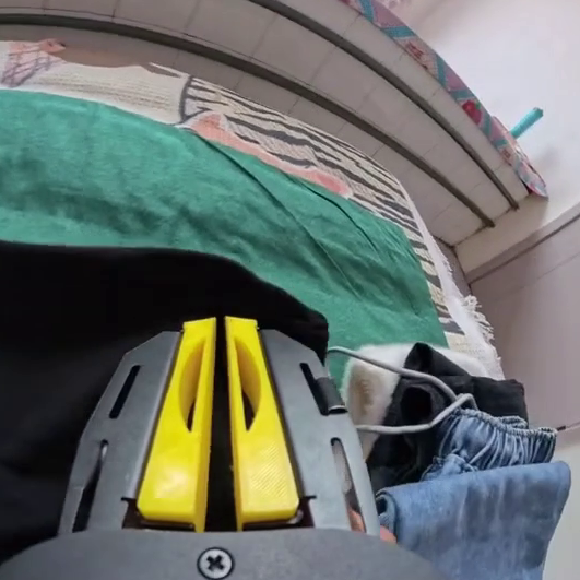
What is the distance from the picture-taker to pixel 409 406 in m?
0.283

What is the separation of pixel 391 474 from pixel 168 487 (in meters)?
0.280

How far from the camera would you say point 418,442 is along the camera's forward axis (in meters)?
0.263

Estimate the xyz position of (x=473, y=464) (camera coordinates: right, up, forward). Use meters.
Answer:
(0.187, -0.158, 0.245)

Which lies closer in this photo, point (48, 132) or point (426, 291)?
point (48, 132)

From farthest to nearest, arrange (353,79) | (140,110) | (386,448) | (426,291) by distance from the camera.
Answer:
(353,79)
(426,291)
(140,110)
(386,448)

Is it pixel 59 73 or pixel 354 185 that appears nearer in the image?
pixel 59 73

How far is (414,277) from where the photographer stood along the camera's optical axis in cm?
56.1

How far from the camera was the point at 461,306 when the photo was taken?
638 millimetres

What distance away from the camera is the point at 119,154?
0.316m

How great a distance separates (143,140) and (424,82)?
4.412 feet

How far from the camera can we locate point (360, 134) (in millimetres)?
1374

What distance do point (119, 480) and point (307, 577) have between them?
0.147 ft

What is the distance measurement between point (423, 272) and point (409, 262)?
0.047 meters

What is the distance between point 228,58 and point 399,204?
0.805 metres

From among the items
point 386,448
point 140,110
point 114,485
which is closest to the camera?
point 114,485

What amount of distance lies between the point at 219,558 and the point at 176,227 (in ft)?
1.075

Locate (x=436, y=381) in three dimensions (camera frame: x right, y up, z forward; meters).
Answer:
(0.150, -0.086, 0.287)

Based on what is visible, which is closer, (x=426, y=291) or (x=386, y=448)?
(x=386, y=448)

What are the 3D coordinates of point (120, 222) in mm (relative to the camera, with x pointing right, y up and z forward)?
(-174, 76, 288)

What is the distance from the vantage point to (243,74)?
3.340ft

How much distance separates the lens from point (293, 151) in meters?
0.578

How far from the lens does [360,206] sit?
24.29 inches
